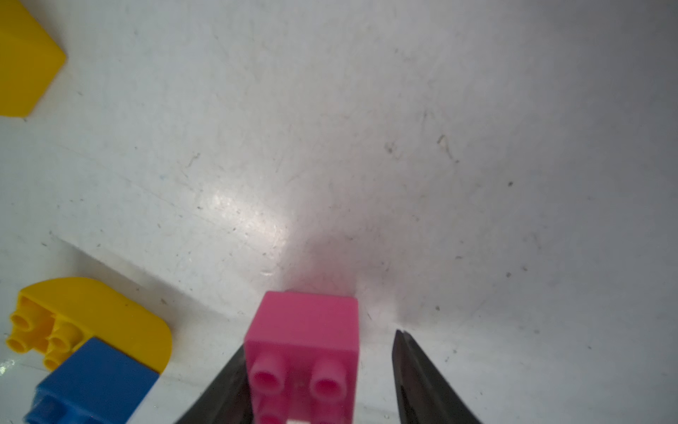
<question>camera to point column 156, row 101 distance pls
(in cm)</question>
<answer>8</answer>
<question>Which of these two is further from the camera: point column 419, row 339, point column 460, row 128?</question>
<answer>point column 419, row 339</answer>
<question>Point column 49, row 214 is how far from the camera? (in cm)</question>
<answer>10</answer>
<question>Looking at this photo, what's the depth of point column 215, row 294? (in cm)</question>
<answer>11</answer>
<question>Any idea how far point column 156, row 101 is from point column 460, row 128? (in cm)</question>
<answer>10</answer>
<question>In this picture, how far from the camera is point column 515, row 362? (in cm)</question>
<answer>11</answer>
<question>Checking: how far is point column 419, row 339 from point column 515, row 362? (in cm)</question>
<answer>4</answer>
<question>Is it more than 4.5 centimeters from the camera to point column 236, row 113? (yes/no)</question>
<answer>Yes</answer>
